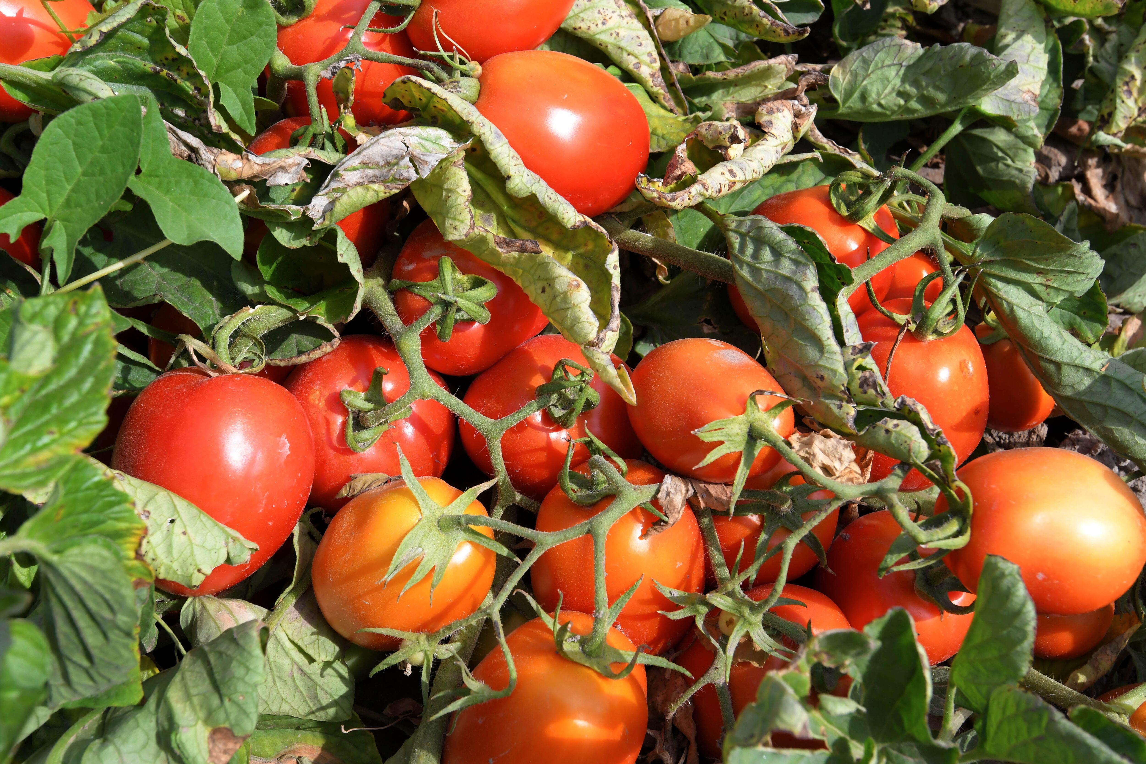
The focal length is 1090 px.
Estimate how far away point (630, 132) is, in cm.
32.2
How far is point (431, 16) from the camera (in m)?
0.32
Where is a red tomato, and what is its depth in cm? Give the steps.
Pixel: (224, 458)
Edge pixels: (155, 380), (290, 532)
Size in pixels = sqrt((290 - 155)^2 + (532 - 380)^2) = 203 px
Actual size: about 5.4 cm
Depth = focal length * actual size / size in pixels = 1090 * 5.4 / 203 = 29.0 cm
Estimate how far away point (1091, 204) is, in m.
0.42
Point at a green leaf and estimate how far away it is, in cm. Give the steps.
Pixel: (913, 80)
Edge pixels: (829, 87), (1017, 69)
Size in pixels = sqrt((1017 - 829)^2 + (87 - 69)^2) = 189 px
Actual size: about 6.5 cm
Depth = focal length * actual size / size in pixels = 1090 * 6.5 / 189 = 37.5 cm
